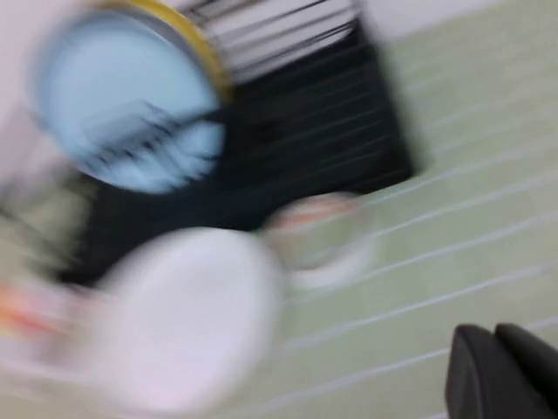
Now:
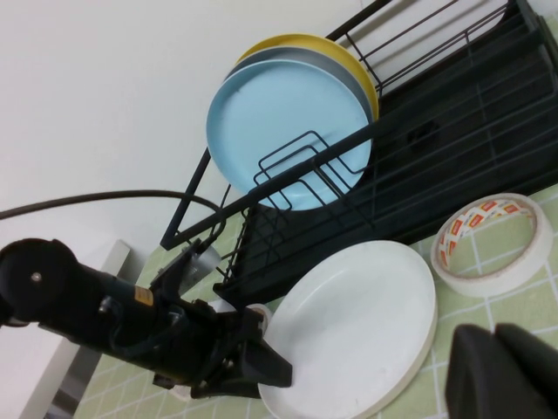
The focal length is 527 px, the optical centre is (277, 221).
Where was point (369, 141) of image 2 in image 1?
[217, 128]
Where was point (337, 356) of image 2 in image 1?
[161, 344]
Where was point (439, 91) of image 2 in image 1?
[285, 84]
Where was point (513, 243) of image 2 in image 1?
[338, 240]
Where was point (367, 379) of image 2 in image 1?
[188, 367]
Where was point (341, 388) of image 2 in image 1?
[160, 376]
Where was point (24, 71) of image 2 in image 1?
out of view
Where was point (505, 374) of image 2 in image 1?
on the gripper
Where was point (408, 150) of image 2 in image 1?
[255, 142]
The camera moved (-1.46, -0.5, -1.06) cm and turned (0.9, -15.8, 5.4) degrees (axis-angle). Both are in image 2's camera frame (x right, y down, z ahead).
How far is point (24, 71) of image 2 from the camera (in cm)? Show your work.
Same point in image 1: out of view, so can't triangulate
Depth ≈ 80.8 cm
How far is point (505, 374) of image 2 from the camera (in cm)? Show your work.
Same point in image 1: it moves with the camera, so can't triangulate
Depth ≈ 9.1 cm
